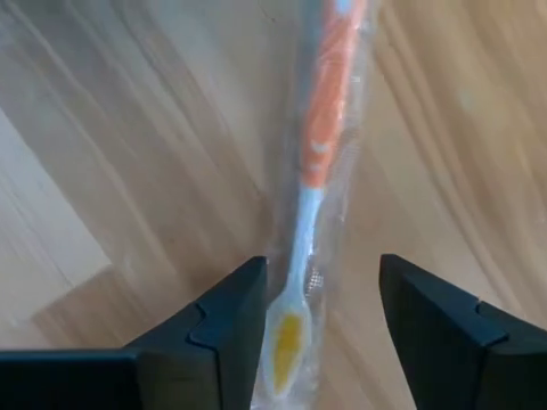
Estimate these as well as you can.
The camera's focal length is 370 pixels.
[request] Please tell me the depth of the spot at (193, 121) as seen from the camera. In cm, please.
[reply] 10.9 centimeters
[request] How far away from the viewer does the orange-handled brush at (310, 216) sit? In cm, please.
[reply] 10.8 centimeters
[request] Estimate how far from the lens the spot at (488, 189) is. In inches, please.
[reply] 4.3 inches
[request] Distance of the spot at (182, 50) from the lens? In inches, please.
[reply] 4.2 inches
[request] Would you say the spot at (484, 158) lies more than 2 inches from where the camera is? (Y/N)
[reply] Y
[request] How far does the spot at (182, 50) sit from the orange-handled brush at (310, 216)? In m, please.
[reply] 0.061 meters
